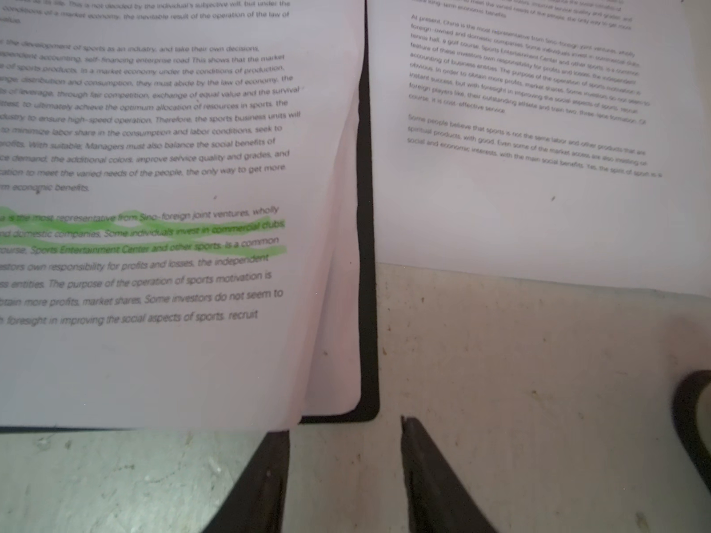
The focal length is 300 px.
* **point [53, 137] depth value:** 13 cm.
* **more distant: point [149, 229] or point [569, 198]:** Point [569, 198].
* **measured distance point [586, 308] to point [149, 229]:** 21 cm.
